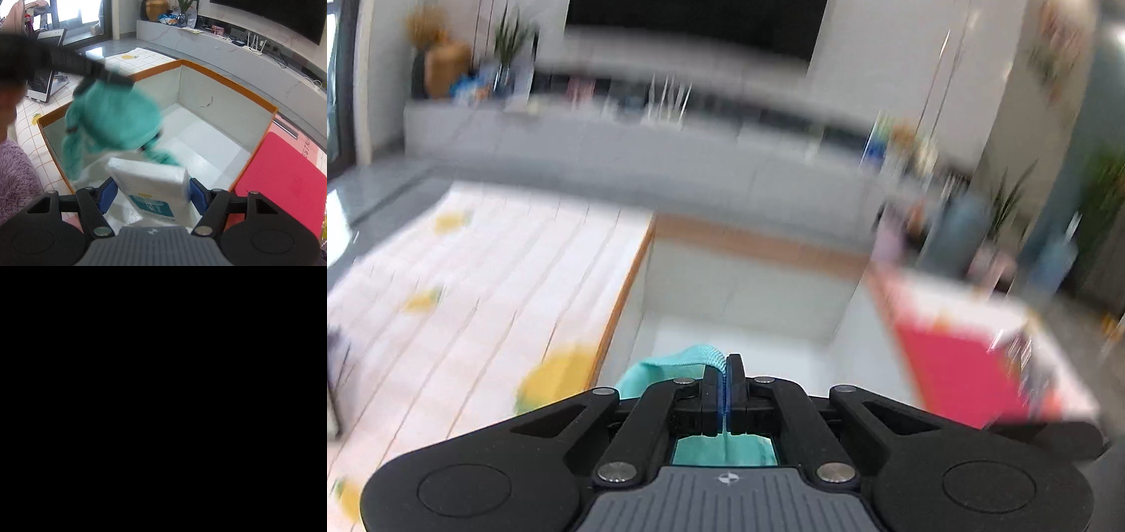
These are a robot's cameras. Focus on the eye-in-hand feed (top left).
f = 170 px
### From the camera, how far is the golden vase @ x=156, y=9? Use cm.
171 centimetres

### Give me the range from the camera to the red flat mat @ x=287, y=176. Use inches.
6 inches

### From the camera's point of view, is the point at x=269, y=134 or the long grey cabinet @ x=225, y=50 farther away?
the long grey cabinet @ x=225, y=50

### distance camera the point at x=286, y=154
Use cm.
17 centimetres

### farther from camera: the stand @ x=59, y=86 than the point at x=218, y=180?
yep

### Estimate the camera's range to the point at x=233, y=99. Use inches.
11 inches

